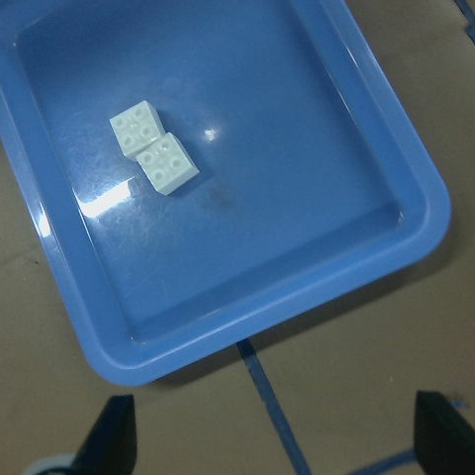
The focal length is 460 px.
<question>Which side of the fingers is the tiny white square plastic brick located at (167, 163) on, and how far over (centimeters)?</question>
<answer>Left 6.4 cm</answer>
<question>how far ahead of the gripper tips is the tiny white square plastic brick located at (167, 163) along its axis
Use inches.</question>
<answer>7.2 in</answer>
